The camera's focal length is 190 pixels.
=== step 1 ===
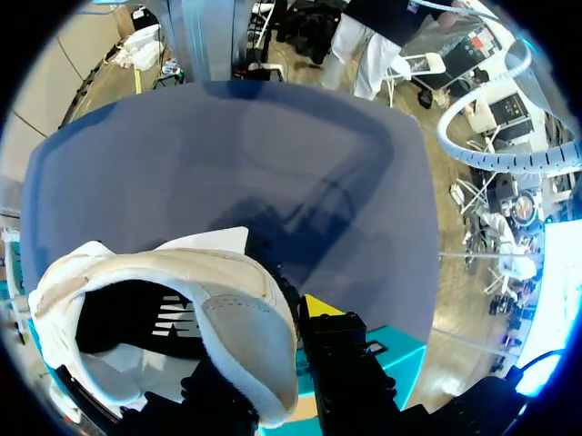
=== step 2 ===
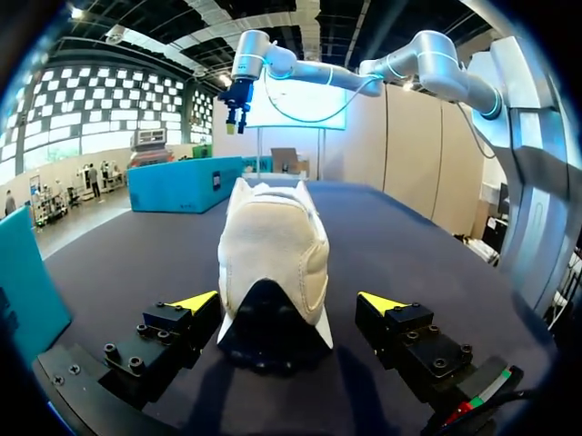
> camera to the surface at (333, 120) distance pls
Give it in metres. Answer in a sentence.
It's 1.629 m away.
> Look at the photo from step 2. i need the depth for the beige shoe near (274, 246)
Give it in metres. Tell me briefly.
0.098 m.
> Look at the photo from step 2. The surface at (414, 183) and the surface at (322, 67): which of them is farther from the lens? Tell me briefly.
The surface at (414, 183).
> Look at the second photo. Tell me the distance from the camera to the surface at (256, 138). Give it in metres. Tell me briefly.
Maybe 2.236 m.
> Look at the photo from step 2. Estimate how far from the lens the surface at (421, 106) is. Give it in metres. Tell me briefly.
Estimated at 1.629 m.
